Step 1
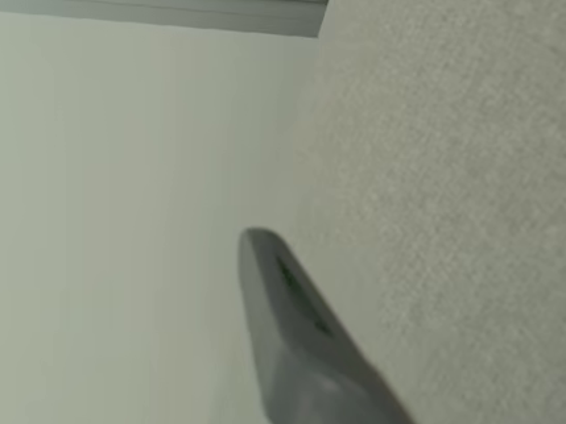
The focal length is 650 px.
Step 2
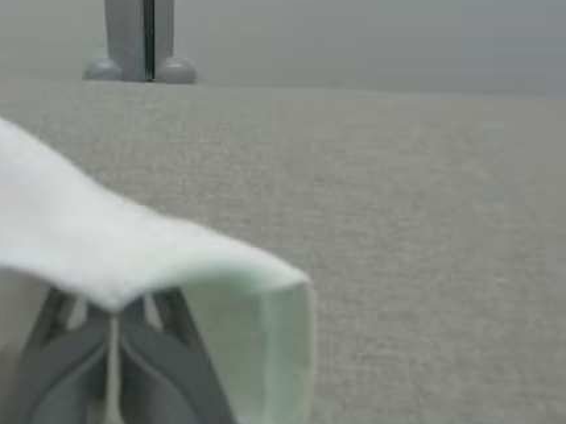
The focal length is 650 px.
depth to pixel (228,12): 23 inches.
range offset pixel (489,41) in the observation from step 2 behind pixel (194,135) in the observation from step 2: 13 inches.
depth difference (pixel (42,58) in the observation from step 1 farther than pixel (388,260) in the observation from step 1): 15 inches.
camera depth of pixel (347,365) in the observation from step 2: 7 inches.
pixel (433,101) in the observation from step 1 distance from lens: 10 inches.
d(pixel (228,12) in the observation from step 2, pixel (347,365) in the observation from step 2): 18 inches.
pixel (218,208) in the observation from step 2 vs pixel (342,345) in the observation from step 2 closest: Pixel (342,345) in the observation from step 2.
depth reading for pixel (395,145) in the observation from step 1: 11 inches.
